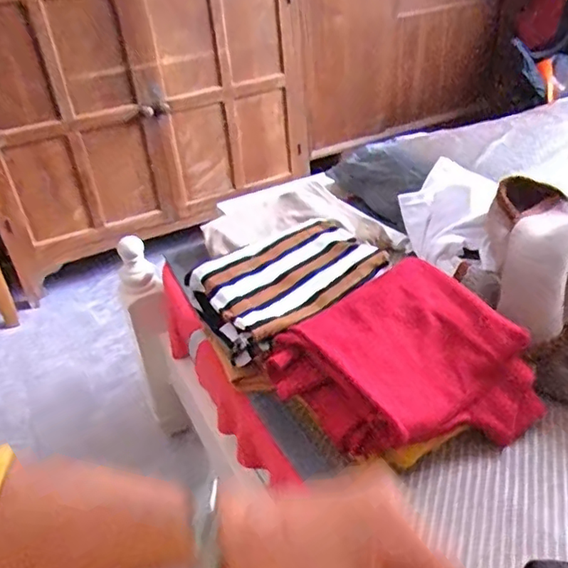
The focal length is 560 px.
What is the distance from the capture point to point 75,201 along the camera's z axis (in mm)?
1392

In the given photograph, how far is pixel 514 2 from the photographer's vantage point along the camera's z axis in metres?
1.706

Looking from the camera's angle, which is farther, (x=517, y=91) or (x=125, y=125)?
(x=517, y=91)

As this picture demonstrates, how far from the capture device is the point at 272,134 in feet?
5.640

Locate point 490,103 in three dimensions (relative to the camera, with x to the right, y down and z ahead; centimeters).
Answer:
(68.9, -60.1, 187.4)

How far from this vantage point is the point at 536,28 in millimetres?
1722

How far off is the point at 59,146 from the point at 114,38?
293mm

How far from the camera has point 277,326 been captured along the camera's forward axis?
2.277 ft

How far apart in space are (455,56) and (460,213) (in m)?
1.189

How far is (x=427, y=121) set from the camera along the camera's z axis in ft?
6.378

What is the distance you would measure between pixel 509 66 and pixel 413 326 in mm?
1503

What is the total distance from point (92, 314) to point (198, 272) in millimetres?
944

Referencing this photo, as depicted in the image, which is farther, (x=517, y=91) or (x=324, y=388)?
(x=517, y=91)

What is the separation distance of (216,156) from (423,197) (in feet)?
2.865

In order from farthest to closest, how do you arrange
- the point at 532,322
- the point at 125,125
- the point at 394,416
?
1. the point at 125,125
2. the point at 532,322
3. the point at 394,416

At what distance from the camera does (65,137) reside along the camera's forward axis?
1.318 meters

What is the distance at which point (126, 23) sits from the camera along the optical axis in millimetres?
1263

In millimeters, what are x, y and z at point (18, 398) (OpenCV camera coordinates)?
(-665, 286, 1408)

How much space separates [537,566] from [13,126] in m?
1.137

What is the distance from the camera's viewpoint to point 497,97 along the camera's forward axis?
1855 mm

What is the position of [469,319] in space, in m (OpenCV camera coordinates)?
(0.205, 0.039, 0.623)

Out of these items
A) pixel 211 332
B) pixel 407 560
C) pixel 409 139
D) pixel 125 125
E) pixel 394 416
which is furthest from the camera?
pixel 125 125

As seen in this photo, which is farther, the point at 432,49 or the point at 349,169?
the point at 432,49
